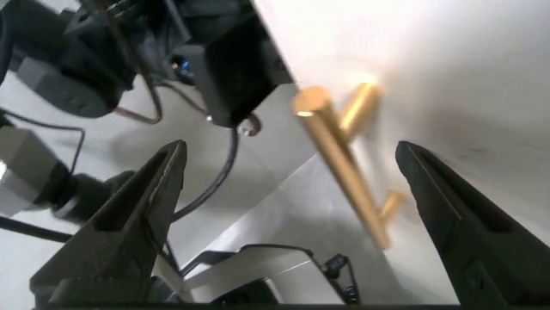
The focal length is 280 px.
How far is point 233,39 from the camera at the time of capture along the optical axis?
0.198m

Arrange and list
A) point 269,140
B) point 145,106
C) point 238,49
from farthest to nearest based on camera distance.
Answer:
point 269,140, point 145,106, point 238,49

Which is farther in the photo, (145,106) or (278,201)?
(278,201)

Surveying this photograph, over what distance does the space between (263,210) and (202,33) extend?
76.4 cm

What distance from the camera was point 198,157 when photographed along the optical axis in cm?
69.6

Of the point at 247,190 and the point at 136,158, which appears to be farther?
the point at 247,190

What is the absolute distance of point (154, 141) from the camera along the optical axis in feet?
2.061

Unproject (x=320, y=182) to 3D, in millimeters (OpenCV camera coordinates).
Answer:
(144, 90, 887)

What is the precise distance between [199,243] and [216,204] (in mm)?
174

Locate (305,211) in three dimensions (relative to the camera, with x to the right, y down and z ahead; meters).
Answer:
(0.096, 0.177, 0.862)

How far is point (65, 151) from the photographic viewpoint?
0.574m

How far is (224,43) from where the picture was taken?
19.4 cm

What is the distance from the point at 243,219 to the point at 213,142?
1.160ft

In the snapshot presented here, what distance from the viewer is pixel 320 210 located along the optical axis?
84.0cm

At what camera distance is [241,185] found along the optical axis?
32.78 inches

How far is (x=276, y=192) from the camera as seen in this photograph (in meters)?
0.928

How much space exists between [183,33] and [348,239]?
69.8 centimetres

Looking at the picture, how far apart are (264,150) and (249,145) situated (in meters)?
0.048

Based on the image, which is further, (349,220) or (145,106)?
(349,220)

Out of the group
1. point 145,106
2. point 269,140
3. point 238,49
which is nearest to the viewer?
point 238,49

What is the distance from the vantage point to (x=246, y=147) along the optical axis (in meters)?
0.761

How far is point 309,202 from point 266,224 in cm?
15.4

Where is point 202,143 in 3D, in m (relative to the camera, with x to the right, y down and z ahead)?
(-0.173, -0.025, 0.679)
